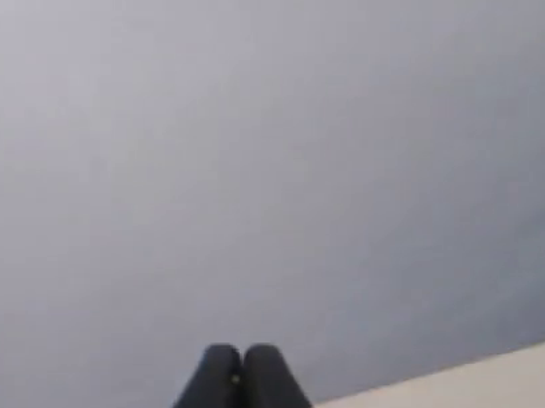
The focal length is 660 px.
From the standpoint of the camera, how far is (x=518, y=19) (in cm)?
55.2

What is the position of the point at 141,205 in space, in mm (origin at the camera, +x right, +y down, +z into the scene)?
(-114, 1, 568)

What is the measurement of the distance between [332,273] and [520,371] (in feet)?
0.581

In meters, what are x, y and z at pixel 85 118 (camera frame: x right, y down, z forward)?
(-0.151, -0.069, 0.526)

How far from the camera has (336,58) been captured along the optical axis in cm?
53.9

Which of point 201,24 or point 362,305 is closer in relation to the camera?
point 201,24

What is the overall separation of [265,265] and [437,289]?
0.567 feet

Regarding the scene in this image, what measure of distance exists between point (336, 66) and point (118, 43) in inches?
6.89

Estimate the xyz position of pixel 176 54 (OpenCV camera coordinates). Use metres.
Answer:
(-0.076, -0.118, 0.517)

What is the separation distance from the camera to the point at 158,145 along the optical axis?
0.547 metres

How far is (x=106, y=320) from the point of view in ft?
2.002

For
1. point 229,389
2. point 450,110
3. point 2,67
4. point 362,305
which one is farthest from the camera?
point 362,305

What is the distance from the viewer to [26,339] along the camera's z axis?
1.972ft

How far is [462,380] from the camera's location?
569 millimetres

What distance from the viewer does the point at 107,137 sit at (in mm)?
536

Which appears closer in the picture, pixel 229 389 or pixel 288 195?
pixel 229 389

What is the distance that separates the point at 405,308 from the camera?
2.145 feet

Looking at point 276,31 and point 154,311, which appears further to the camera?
point 154,311

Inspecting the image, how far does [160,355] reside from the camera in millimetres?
635

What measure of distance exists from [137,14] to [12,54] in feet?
0.324

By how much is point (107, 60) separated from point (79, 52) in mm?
22

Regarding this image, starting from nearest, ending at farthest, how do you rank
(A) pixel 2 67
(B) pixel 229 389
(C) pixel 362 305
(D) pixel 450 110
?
(B) pixel 229 389 < (A) pixel 2 67 < (D) pixel 450 110 < (C) pixel 362 305

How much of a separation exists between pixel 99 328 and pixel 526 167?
1.372 ft
